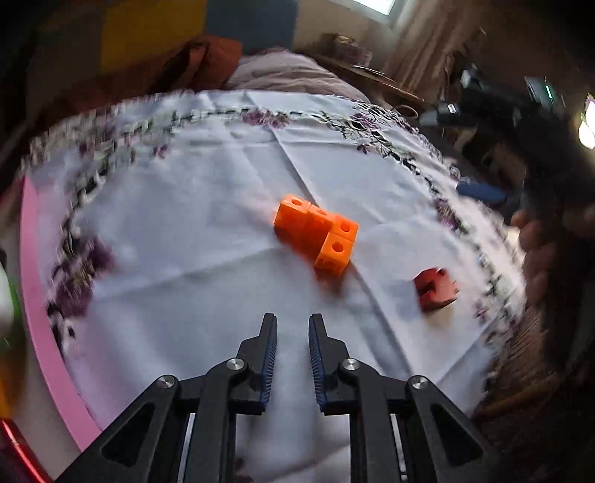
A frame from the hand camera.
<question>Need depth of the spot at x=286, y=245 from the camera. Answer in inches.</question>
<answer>6.4 in from the camera.</answer>
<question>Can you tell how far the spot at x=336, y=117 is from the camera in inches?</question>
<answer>12.8 in from the camera.</answer>
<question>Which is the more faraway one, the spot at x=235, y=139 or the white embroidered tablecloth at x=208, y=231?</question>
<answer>The spot at x=235, y=139, it's more distant.</answer>
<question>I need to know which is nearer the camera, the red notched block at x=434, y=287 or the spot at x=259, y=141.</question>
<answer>The red notched block at x=434, y=287, it seems.</answer>
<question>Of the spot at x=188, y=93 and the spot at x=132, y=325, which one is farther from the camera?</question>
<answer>That's the spot at x=188, y=93.</answer>
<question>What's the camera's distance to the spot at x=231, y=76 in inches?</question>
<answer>About 17.0 in from the camera.</answer>
